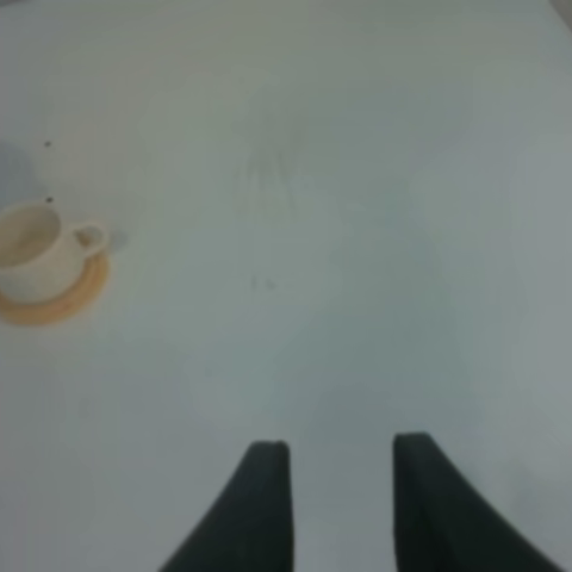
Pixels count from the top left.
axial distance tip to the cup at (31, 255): 0.351 meters
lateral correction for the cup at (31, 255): left by 0.173 meters
